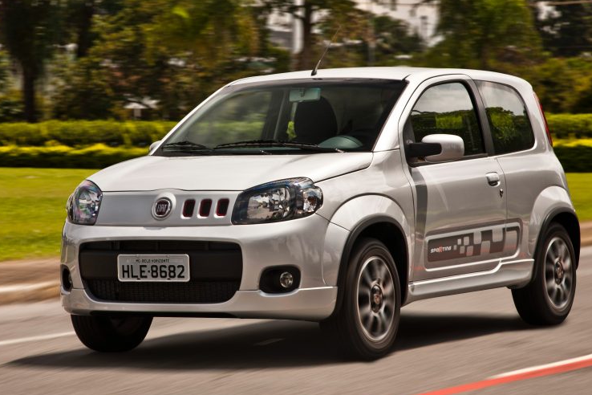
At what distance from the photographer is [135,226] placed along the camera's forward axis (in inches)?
279

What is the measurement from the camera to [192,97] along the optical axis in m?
57.8

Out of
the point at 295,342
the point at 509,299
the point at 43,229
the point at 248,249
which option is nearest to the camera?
the point at 248,249

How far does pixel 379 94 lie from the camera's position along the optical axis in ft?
26.4

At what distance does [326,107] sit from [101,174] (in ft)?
4.89

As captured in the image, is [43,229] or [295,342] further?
[43,229]

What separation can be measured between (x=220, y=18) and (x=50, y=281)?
33.5 meters

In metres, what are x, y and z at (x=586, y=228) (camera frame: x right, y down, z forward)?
(4.01, 0.42, 17.78)

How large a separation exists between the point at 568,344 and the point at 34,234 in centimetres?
974

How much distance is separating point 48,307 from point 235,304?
13.9ft

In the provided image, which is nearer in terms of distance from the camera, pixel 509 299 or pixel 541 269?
pixel 541 269

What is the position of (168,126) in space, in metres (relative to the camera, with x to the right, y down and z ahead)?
(-4.11, -2.28, 41.06)

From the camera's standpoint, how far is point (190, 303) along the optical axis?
6999 mm

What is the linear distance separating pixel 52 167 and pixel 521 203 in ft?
106

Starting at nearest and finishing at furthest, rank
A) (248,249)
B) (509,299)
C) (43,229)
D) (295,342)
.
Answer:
(248,249) → (295,342) → (509,299) → (43,229)

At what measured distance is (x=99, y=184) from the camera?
7412 mm

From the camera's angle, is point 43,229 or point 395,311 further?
point 43,229

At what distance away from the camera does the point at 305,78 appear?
27.5ft

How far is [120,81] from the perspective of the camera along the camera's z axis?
61.5m

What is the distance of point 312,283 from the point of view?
274 inches

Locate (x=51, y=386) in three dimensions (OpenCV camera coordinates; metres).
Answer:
(-1.29, 1.00, 6.77)

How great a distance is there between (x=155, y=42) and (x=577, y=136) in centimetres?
1817

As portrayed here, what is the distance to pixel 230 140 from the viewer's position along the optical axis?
26.4 ft
